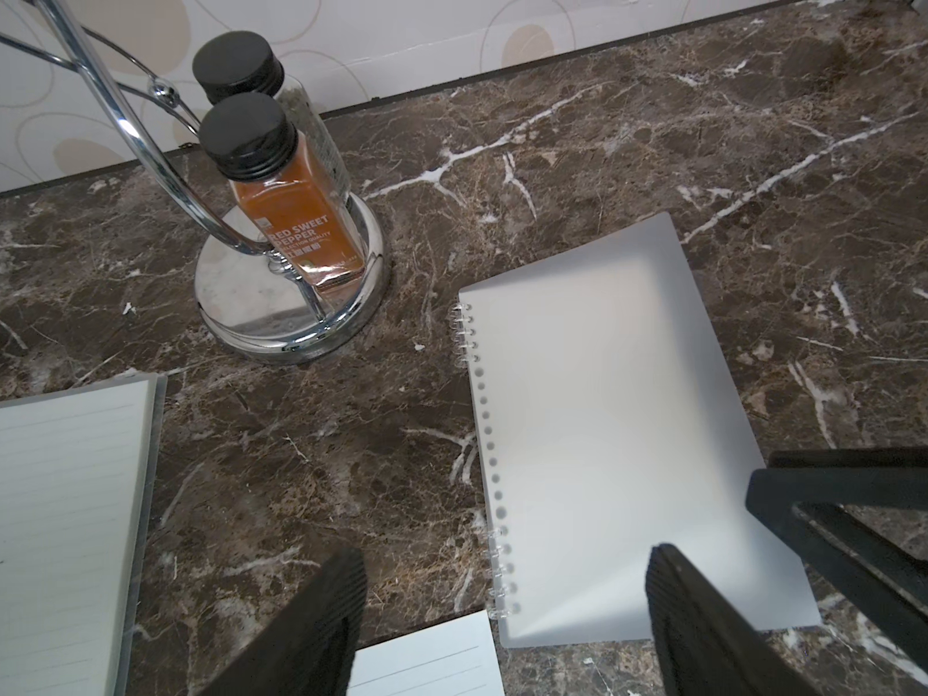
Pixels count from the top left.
<question>If the gripper moves right, does it get farther from the small spiral-bound notebook at (614,435)?</question>
<answer>No.</answer>
<question>Moving the small spiral-bound notebook at (614,435) toward the chrome hook stand at (288,302): up or down, as seen in the picture?</question>
<answer>up</answer>
<question>Can you tell if your hand is to the left of the chrome hook stand at (288,302)?</question>
<answer>No.</answer>
